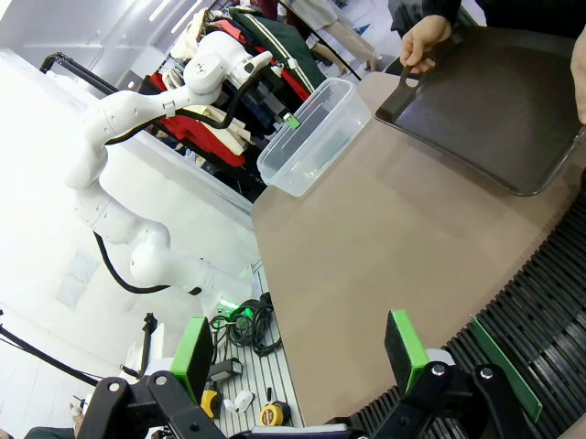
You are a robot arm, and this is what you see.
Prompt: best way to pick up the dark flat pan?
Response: Grip it by the handle and keep it level.

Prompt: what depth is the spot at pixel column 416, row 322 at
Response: Approximately 41.3 centimeters.

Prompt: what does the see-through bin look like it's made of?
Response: Clear plastic

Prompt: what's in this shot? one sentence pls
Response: A gripper camera looks over a brown work surface where someone's hands are on a dark flat pan, with a white robot arm, a clear bin and hanging clothes beyond.

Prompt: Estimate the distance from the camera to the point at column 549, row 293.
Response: Close to 28.0 centimeters.

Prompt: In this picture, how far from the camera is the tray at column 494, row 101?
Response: 44.1 centimeters from the camera.

